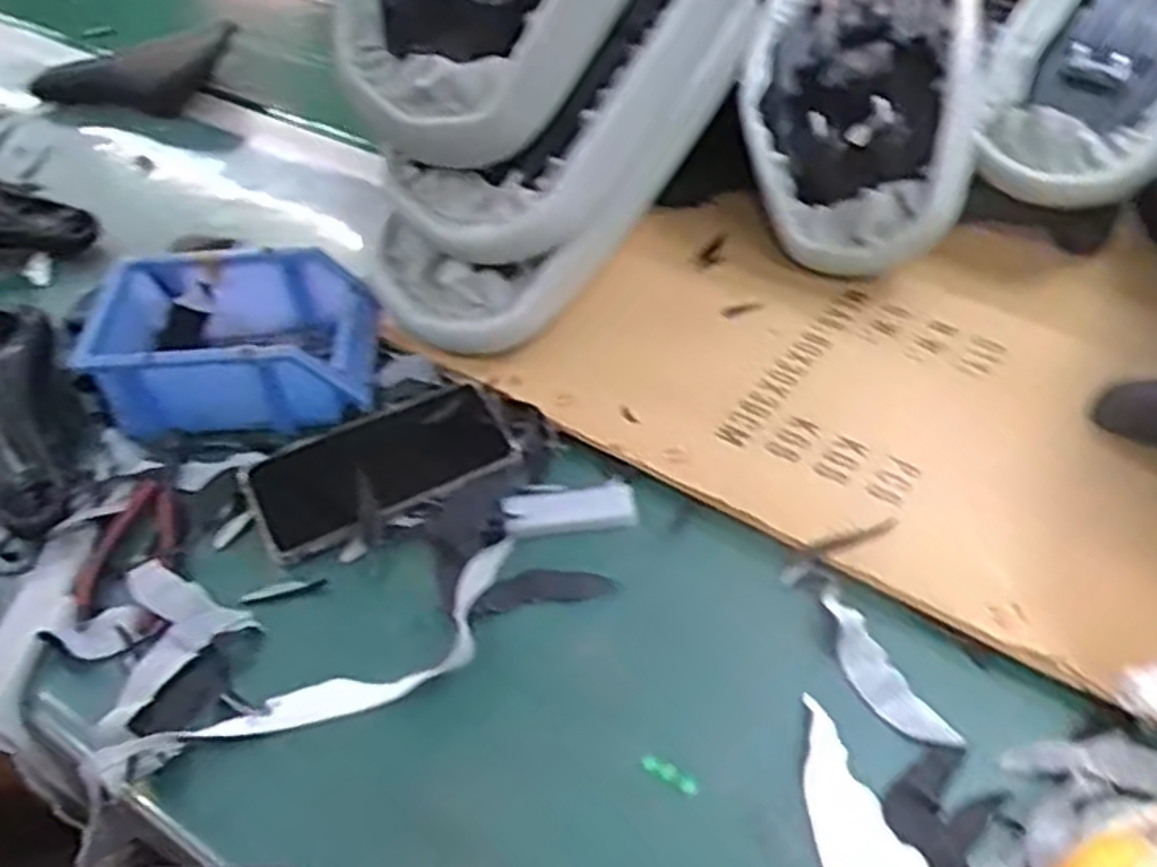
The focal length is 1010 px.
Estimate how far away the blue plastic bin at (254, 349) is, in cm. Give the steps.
Edge pixels: (69, 359), (376, 349)
Physical span ≈ 21.4 cm
Apparent span = √((376 - 69)² + (359 - 349)²) = 307 px
Depth = focal length · physical span / apparent span = 1010 · 21.4 / 307 = 70.4 cm
